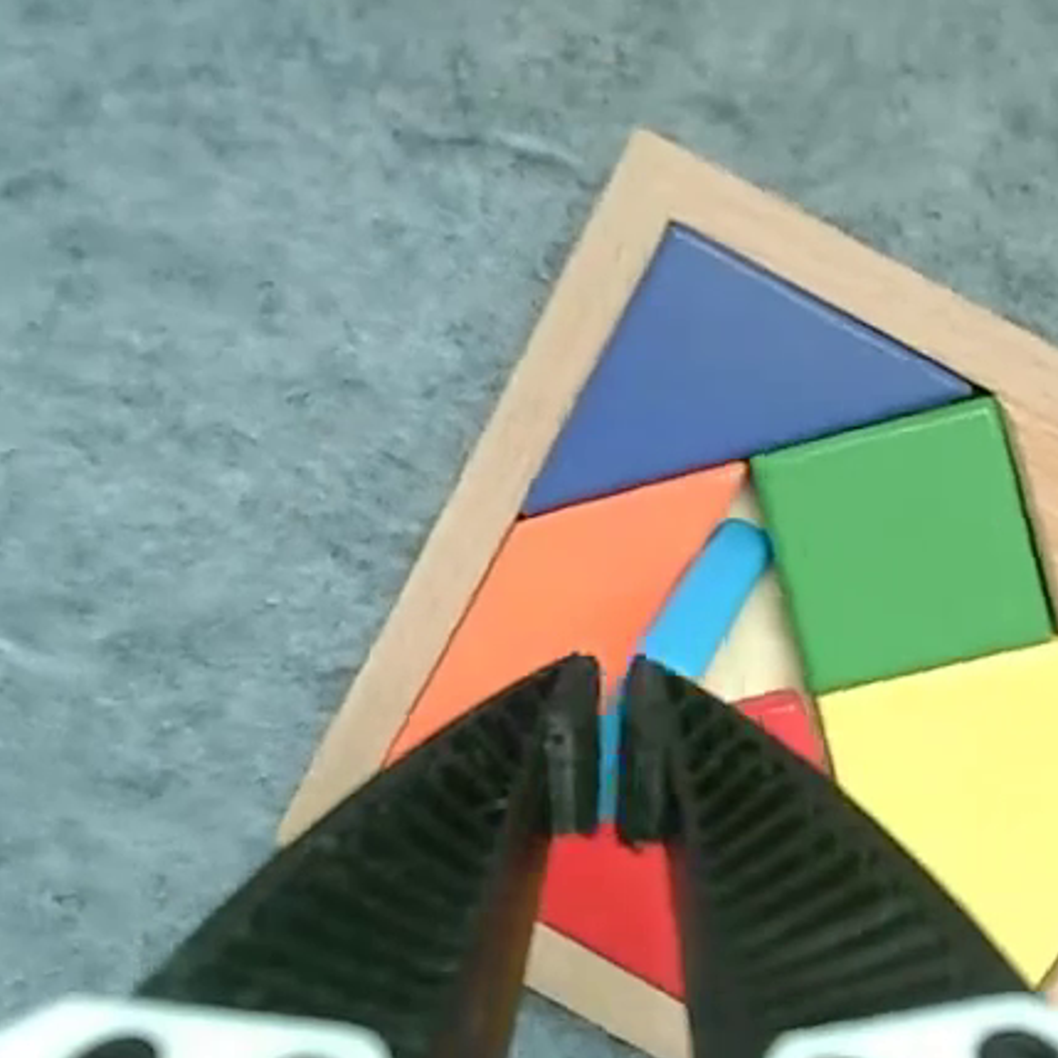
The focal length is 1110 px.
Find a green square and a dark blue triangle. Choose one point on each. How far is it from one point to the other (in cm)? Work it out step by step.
Green square: pixel (903, 541), depth ≈ 15.8 cm
Dark blue triangle: pixel (721, 356), depth ≈ 16.0 cm
Gap in the image plane ≈ 3.7 cm
Depth gap = 16.0 − 15.8 = 0.2 cm
Straight-line distance = √(gap in the image plane² + depth gap²) = √(3.7² + 0.2²) = 3.7 cm
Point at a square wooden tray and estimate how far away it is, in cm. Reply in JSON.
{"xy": [639, 176], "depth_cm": 16.0}
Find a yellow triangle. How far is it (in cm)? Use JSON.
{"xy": [1044, 748], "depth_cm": 16.0}
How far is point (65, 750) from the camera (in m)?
0.181
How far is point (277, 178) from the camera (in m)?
0.171
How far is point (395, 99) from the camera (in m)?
0.169
